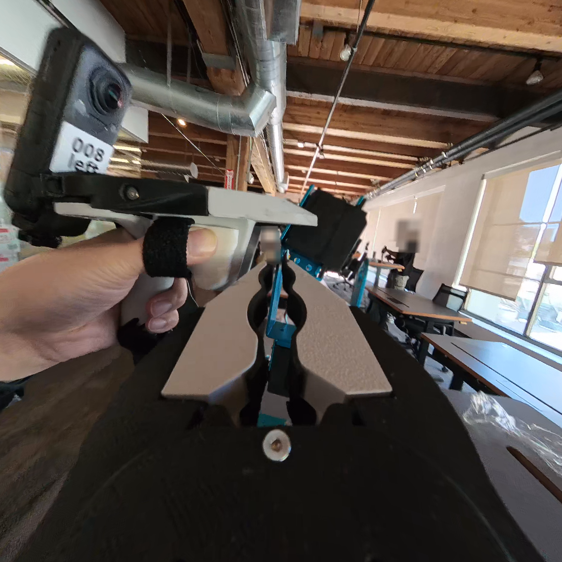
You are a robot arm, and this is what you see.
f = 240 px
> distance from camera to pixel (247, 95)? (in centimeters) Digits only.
240.7
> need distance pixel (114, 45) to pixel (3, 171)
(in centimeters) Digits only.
218.3
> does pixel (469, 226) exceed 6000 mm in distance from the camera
Nope
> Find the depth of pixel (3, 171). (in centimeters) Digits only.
163.0
